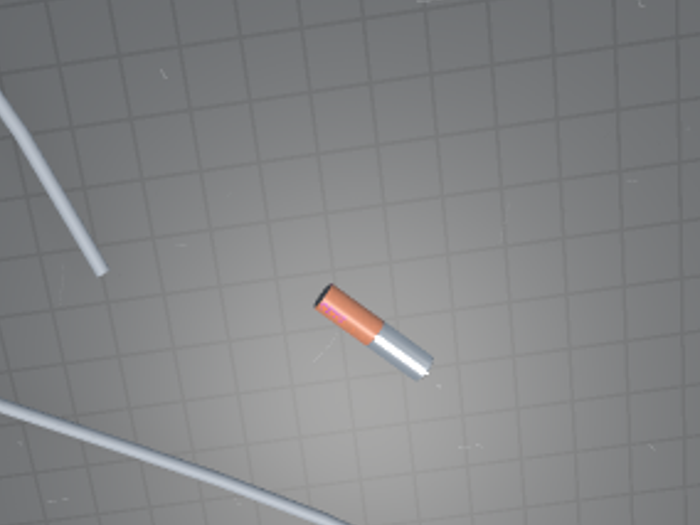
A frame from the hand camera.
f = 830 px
Measured in 3D, the distance from the point at <20, 48> to the battery near <373, 331> is 145 millimeters.
From where the picture was taken, the battery near <373, 331> is about 277 millimeters away.
From the viewpoint of this photo, the point at <20, 48> is 264 millimeters away.
Measured from the camera, the point at <459, 171> is 281 millimeters away.
